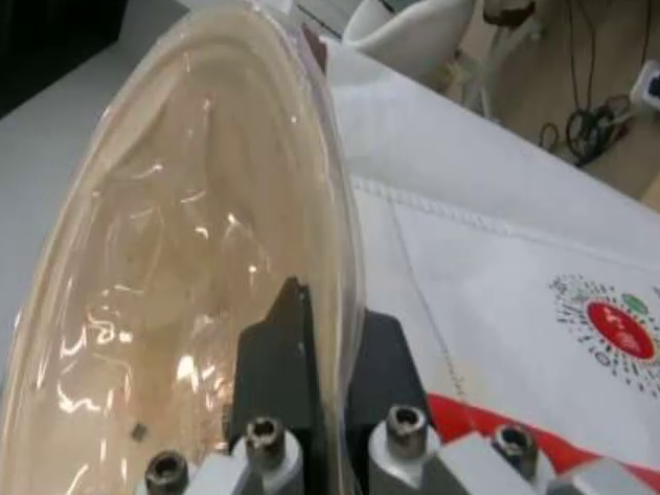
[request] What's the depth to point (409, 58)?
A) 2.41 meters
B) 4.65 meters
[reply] A) 2.41 meters
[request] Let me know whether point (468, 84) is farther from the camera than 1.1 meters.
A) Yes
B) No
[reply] A) Yes
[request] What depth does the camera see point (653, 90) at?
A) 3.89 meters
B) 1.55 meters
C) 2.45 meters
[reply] B) 1.55 meters
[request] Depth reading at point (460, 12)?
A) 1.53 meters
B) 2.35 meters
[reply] B) 2.35 meters
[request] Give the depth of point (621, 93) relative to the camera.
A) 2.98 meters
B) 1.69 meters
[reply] B) 1.69 meters
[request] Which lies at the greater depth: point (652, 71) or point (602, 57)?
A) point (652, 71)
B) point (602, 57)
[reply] B) point (602, 57)
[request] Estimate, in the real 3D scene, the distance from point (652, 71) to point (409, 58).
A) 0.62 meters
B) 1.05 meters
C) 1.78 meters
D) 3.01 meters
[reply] B) 1.05 meters
